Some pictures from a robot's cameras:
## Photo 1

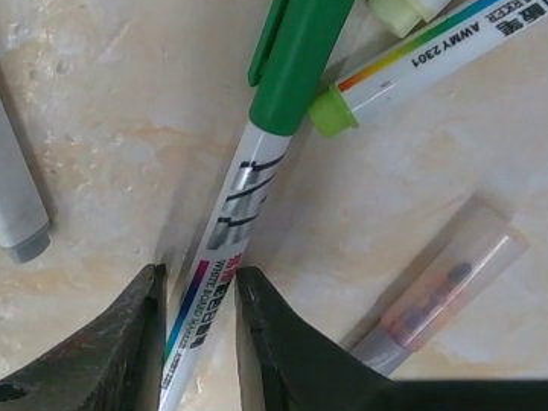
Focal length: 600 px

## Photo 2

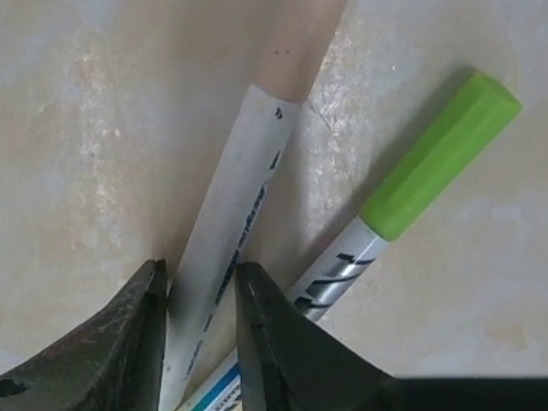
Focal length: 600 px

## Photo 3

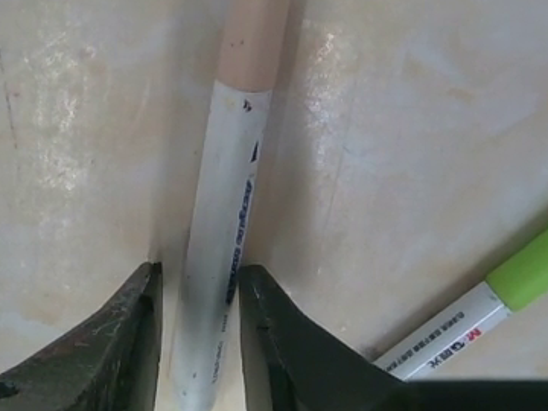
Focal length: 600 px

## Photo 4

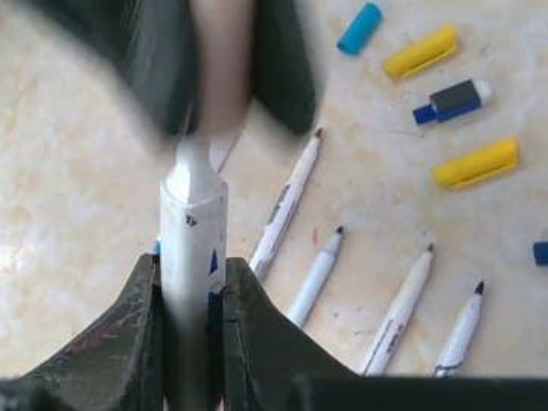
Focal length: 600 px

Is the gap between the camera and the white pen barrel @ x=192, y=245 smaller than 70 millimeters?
No.
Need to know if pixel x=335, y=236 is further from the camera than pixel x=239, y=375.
Yes.
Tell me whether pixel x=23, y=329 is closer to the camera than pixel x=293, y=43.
No.
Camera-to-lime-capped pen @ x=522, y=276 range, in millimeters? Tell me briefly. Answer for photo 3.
It's about 149 millimeters away.
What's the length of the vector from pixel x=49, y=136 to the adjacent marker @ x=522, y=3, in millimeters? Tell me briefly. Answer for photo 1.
I'd say 100 millimeters.
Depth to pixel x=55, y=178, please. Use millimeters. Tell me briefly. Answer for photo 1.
Pixel x=55, y=178 sits about 136 millimeters away.
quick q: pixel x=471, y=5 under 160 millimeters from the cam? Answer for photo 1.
Yes.
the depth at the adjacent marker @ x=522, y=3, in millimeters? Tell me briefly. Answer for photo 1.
The adjacent marker @ x=522, y=3 sits about 113 millimeters away.
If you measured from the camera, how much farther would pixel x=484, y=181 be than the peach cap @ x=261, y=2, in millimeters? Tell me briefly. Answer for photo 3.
Looks like 27 millimeters.
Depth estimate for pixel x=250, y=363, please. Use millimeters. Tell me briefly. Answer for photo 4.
Estimated at 85 millimeters.
